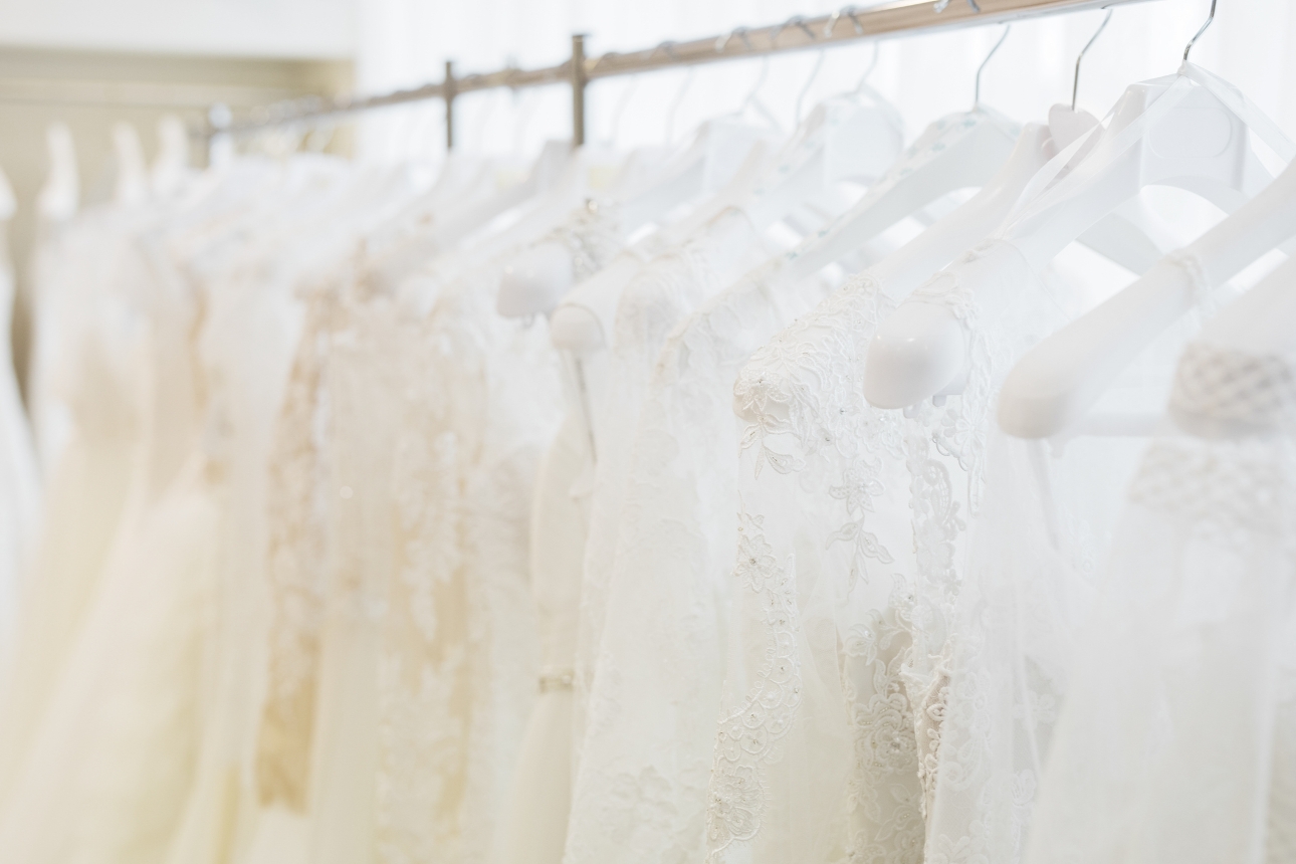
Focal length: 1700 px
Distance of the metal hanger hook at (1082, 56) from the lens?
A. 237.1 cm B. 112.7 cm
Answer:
B. 112.7 cm
